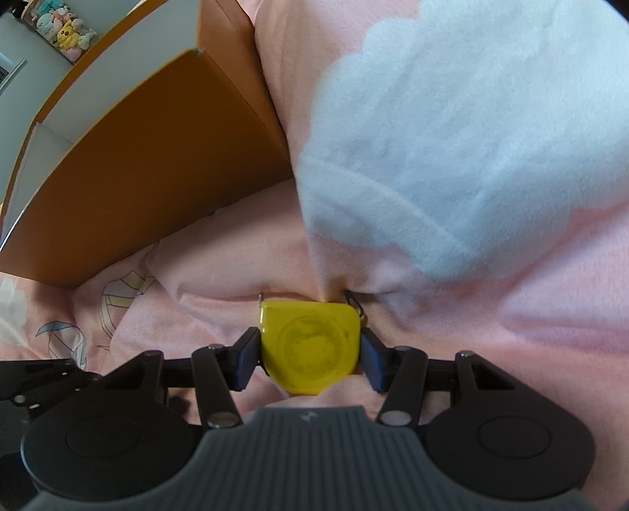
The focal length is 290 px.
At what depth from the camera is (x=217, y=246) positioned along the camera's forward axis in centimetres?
18.9

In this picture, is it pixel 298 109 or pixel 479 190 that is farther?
pixel 298 109

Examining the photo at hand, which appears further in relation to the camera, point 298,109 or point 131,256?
point 131,256

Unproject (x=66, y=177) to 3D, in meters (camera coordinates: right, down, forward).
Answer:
(-0.142, -0.052, 0.123)

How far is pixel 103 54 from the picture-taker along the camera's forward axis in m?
0.20

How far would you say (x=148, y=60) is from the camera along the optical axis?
239mm

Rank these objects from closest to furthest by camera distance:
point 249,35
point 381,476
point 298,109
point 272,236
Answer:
point 381,476 < point 298,109 < point 272,236 < point 249,35

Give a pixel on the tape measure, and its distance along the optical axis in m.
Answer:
(311,346), 0.130 m

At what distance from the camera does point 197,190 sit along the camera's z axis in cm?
18.2

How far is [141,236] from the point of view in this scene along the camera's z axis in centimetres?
21.3

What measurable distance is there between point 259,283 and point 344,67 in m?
0.12

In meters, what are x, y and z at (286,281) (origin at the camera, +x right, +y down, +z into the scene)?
(-0.012, 0.009, 0.166)

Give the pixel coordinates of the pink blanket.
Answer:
(511, 334)

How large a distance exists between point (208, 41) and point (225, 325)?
16.1 centimetres

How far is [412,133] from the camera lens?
86 mm

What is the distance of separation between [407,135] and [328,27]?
6.4 cm

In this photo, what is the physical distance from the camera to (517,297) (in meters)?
0.10

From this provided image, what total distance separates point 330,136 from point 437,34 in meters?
0.06

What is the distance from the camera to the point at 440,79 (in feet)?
0.23
